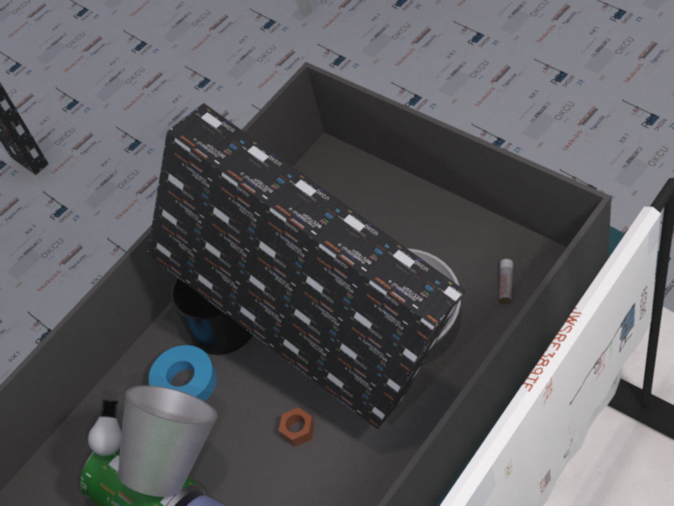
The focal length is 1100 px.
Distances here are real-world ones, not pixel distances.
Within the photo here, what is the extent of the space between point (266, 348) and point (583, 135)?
4.457ft

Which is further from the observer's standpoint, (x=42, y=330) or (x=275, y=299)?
(x=42, y=330)

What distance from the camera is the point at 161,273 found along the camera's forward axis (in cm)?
123.6

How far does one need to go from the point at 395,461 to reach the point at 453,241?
0.275m

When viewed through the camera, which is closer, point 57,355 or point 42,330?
point 57,355

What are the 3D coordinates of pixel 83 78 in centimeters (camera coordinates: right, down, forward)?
(-63.0, -43.4, 274.7)

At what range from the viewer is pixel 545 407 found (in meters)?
0.750

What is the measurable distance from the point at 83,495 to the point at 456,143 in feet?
1.793

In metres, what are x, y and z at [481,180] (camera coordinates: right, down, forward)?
(0.162, -0.081, 1.236)

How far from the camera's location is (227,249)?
3.399ft

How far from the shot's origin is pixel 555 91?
2464 mm

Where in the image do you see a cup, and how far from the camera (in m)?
(160, 440), 0.998 m

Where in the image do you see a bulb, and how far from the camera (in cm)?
[106, 431], 107.0 cm

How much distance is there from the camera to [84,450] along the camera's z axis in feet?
3.880

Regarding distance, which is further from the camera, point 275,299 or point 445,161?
point 445,161

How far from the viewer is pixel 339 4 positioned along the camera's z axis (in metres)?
2.745

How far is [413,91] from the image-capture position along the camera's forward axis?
8.322 feet

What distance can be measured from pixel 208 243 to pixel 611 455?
44.6cm

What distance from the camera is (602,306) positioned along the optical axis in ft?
2.507
